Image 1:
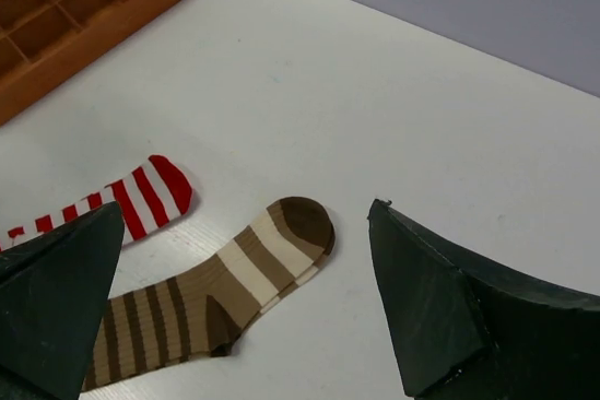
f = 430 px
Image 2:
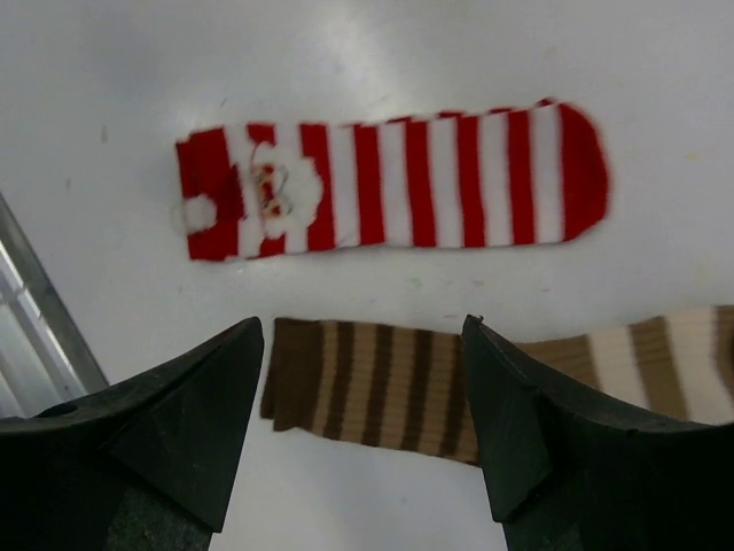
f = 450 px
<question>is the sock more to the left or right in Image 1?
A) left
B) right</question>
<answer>A</answer>
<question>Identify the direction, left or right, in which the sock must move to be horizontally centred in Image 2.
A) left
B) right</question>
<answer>A</answer>
